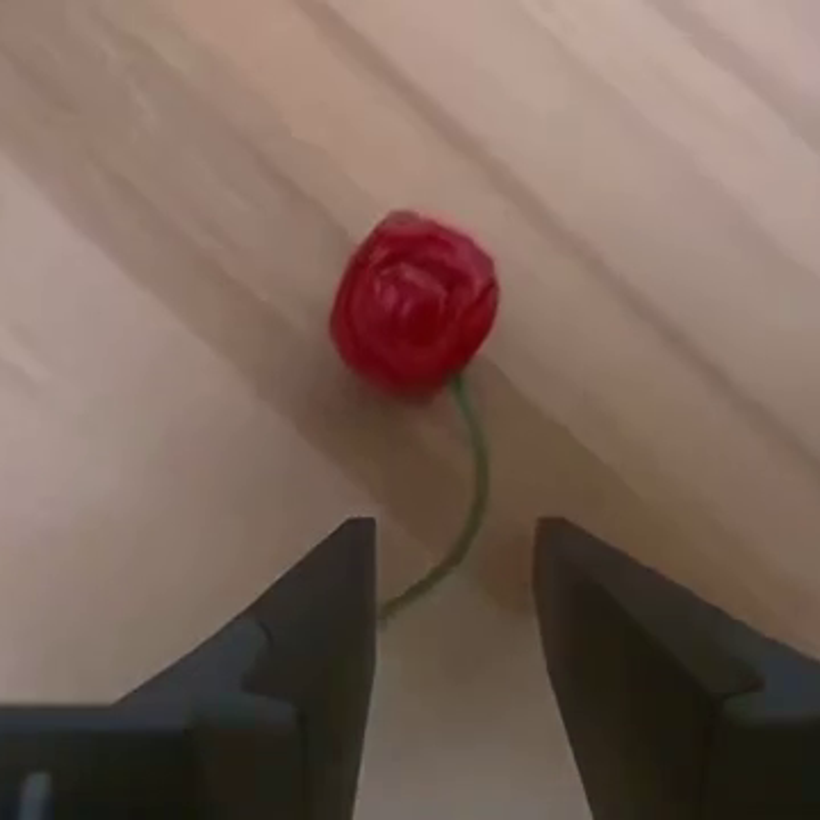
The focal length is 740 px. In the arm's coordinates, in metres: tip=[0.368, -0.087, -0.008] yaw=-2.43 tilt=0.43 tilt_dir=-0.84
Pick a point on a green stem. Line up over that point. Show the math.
Green stem: at (454, 559)
Where the gripper would land: (463, 535)
Error right in the picture ≈ -0.001 m
Error up in the picture ≈ -0.004 m
Picture right, in the arm's axes = (cos(yaw), sin(yaw)) = (cos(-2.43), sin(-2.43)) = (-0.757, -0.653)
Picture up, in the arm's axes = (-sin(yaw), cos(yaw)) = (0.653, -0.757)
Move = error right · picture right + error up · picture up = -0.001 · (-0.757, -0.653) + (-0.004) · (0.653, -0.757) = (-0.002, 0.004) m
Goal = tip + move = (0.368, -0.087) + (-0.002, 0.004) = (0.366, -0.083) m
Length of the move = √((-0.002)² + 0.004²) = 0.004 m
Lined up before the move (within 0.02 m)? 0.004 < 0.02, so yes
